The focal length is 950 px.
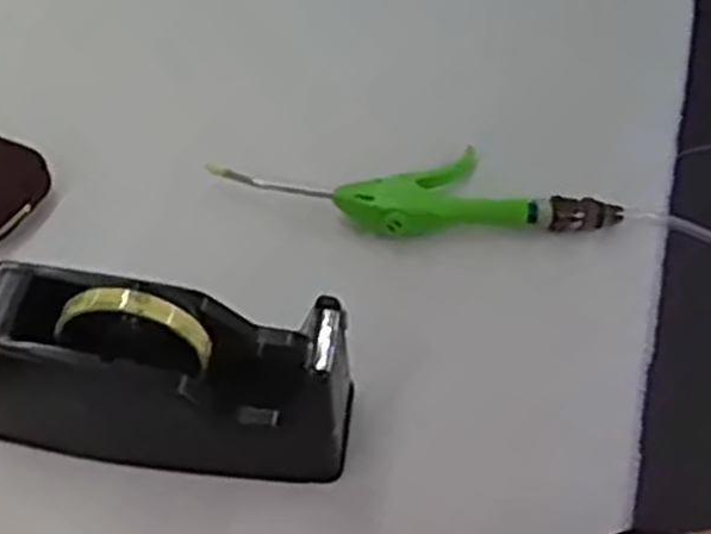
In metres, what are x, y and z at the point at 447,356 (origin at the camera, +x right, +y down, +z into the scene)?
(0.055, 0.054, 0.575)

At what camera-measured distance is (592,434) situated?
1.877 ft

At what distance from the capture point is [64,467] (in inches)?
20.98

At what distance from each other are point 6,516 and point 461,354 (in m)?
0.274

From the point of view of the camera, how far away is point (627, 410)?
55.8cm

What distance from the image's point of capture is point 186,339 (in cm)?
48.3

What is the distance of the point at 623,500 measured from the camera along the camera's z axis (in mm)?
585

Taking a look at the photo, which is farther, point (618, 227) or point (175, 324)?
point (618, 227)

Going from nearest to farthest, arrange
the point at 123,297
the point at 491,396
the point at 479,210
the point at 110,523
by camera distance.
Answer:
1. the point at 123,297
2. the point at 110,523
3. the point at 491,396
4. the point at 479,210

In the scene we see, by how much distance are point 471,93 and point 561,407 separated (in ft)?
1.292

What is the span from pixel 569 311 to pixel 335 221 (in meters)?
0.178

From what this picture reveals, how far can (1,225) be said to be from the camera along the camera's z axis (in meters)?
0.632

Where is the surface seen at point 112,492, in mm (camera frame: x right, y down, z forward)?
(-138, 128, 534)

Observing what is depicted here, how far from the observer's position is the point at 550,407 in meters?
0.573

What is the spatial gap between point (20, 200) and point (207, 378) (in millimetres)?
220

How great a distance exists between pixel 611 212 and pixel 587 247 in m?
0.041

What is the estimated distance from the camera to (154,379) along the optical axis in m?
0.487

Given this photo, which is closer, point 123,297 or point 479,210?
point 123,297

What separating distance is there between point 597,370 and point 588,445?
55mm

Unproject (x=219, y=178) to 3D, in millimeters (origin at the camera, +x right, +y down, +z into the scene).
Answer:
(-95, -62, 663)

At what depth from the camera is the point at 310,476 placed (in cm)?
52.4

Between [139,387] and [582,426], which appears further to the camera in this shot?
[582,426]

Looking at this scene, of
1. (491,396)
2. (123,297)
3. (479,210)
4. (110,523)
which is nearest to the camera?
(123,297)
